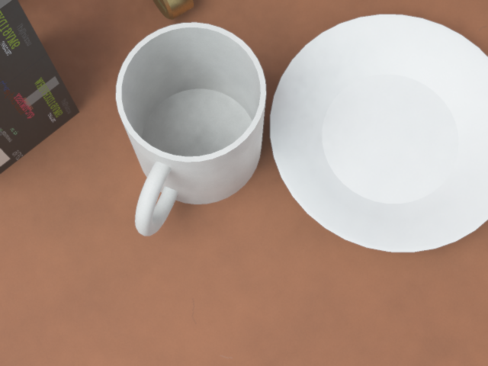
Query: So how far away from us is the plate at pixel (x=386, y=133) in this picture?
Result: 20.2 inches.
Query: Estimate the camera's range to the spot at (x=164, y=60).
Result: 18.3 inches.
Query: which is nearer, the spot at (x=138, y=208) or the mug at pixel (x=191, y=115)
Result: The spot at (x=138, y=208).
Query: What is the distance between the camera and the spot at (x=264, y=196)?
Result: 19.9 inches.
